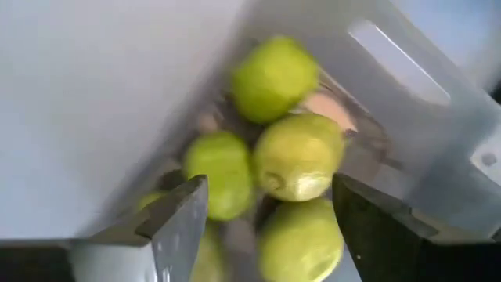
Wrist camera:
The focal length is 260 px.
### To get the lemon at (x=275, y=77) straight ahead of the gripper, up or down in its camera view?
The answer is up.

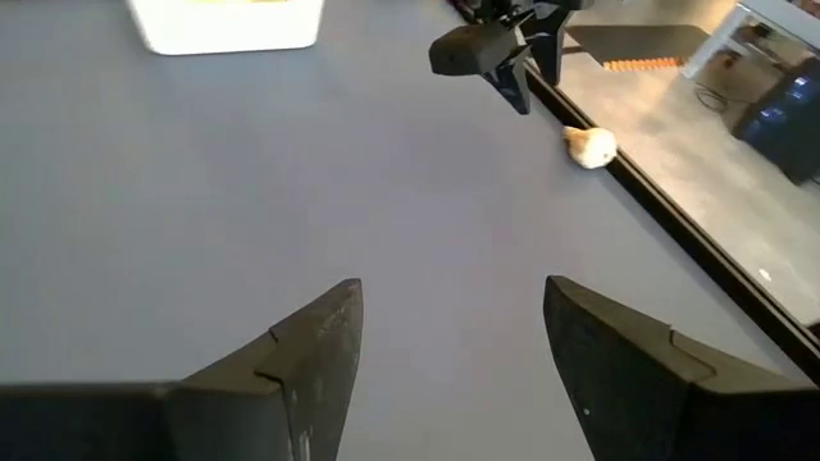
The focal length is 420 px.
### To get the white bin at (x=186, y=26) straight ahead of the gripper, up or down in its camera view?
The answer is up.

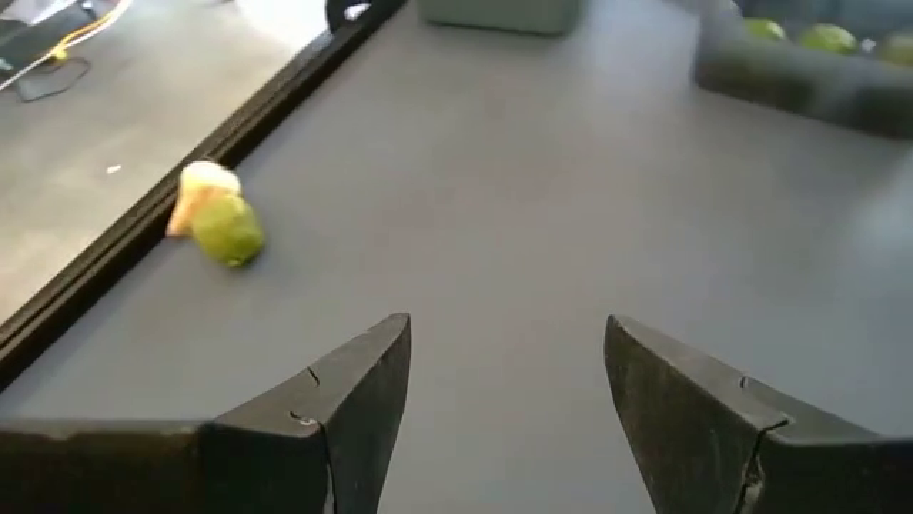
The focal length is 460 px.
### To get the dark grey basket at (x=848, y=90) straight ahead of the gripper, up or down in its camera view?
The answer is up.

